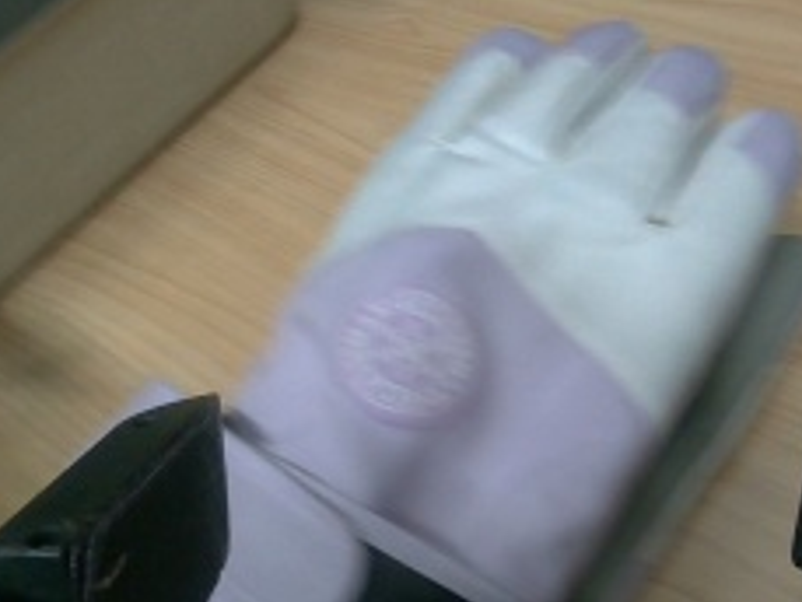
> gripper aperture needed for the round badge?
0.029 m
